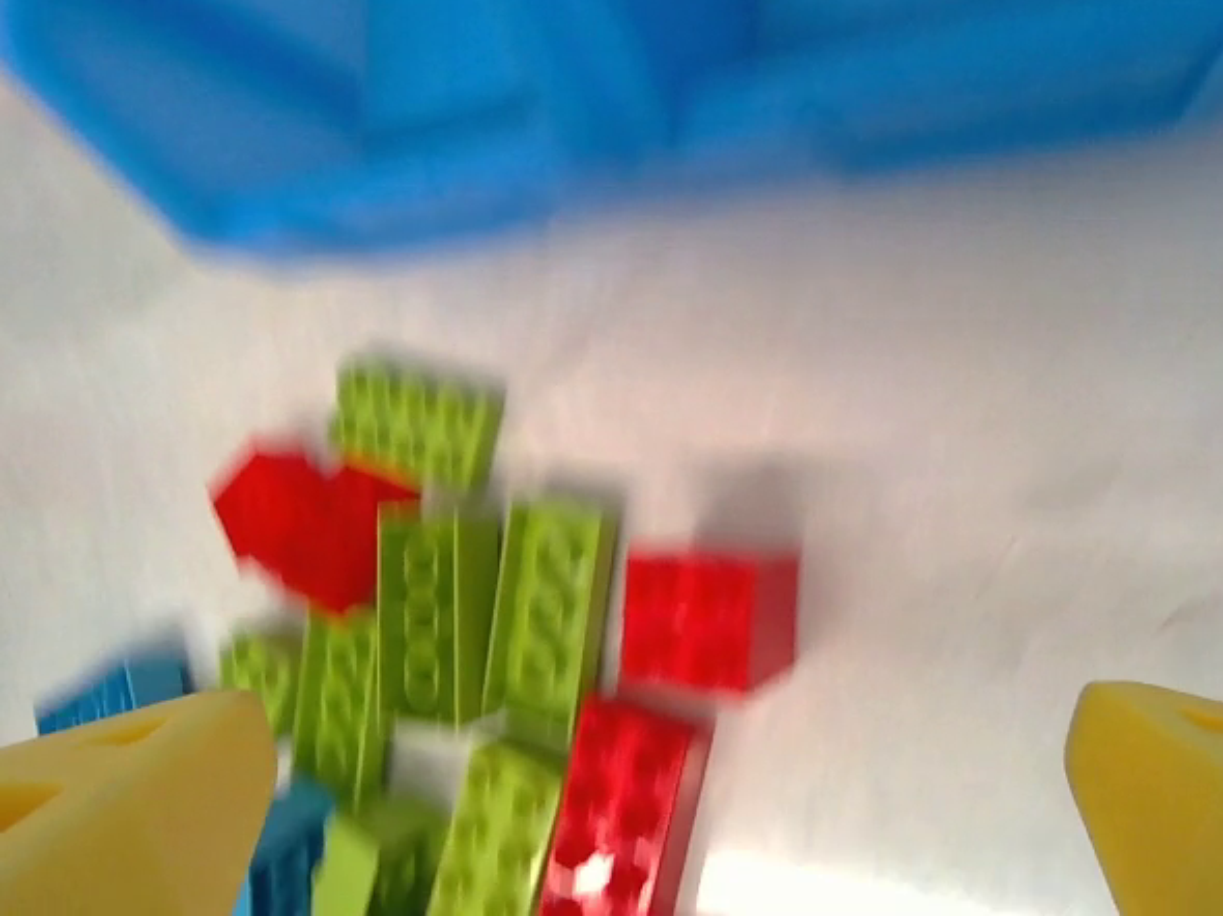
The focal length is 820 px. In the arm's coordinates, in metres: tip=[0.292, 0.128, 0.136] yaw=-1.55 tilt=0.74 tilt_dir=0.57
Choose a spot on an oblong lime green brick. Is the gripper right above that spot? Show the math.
Oblong lime green brick: pixel (260, 662)
Going straight down, the gripper lands at: (878, 628)
Error right in the image ≈ -0.203 m
Error up in the image ≈ -0.018 m
Image right, in the arm's axes = (cos(yaw), sin(yaw)) = (cos(-1.55), sin(-1.55)) = (0.021, -1.000)
Image up, in the arm's axes = (-sin(yaw), cos(yaw)) = (1.000, 0.021)
Move = error right × image right + error up × image up = -0.203 × (0.021, -1.000) + (-0.018) × (1.000, 0.021) = (-0.022, 0.203) m
New position = tip + move = (0.292, 0.128) + (-0.022, 0.203) = (0.270, 0.331) m
Distance to move = √((-0.022)² + 0.203²) = 0.204 m
Lined up (within 0.02 m)? 0.204 ≥ 0.02, so no
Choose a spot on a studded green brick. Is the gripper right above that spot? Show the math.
Studded green brick: pixel (417, 427)
Going straight down, the gripper lands at: (878, 628)
Error right in the image ≈ -0.142 m
Error up in the image ≈ 0.059 m
Image right, in the arm's axes = (cos(yaw), sin(yaw)) = (cos(-1.55), sin(-1.55)) = (0.021, -1.000)
Image up, in the arm's axes = (-sin(yaw), cos(yaw)) = (1.000, 0.021)
Move = error right × image right + error up × image up = -0.142 × (0.021, -1.000) + 0.059 × (1.000, 0.021) = (0.056, 0.143) m
New position = tip + move = (0.292, 0.128) + (0.056, 0.143) = (0.348, 0.271) m
Distance to move = √(0.056² + 0.143²) = 0.154 m
Lined up (within 0.02 m)? 0.154 ≥ 0.02, so no
